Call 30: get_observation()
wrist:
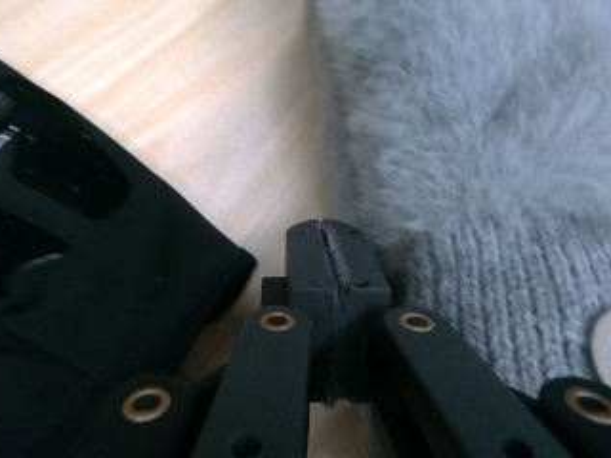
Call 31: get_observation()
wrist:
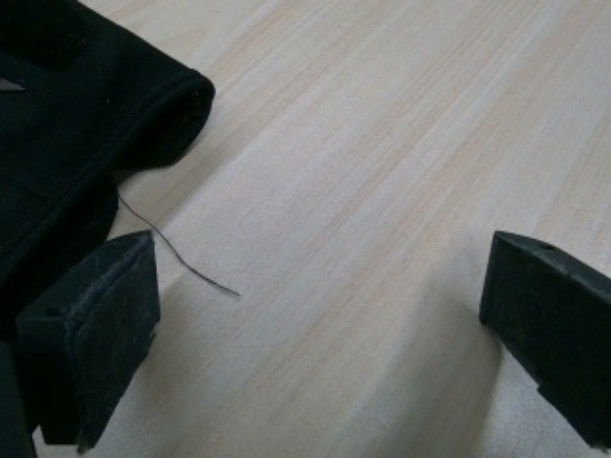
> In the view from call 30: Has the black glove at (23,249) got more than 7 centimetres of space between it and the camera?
Yes
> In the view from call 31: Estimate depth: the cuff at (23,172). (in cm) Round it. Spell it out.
Ten centimetres
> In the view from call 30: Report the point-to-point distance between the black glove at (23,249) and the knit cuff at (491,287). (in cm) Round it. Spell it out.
Thirteen centimetres
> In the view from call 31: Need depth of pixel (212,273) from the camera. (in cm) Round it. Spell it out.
Eleven centimetres
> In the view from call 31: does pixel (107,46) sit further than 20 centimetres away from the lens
No
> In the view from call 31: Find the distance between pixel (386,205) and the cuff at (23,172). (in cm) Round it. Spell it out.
Ten centimetres
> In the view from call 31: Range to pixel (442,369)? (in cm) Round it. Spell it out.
Ten centimetres
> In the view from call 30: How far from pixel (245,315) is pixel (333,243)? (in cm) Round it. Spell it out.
Five centimetres
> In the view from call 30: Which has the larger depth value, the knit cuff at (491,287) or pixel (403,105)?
Pixel (403,105)
